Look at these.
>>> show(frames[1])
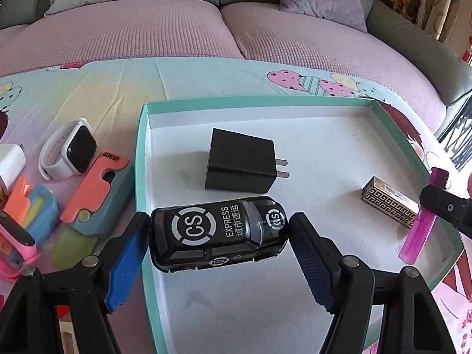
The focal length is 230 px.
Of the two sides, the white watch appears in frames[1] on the left.
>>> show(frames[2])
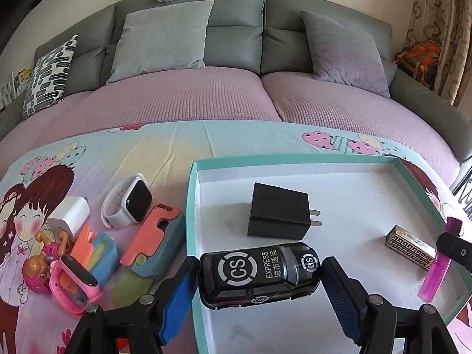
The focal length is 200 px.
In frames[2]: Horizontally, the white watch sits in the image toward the left.
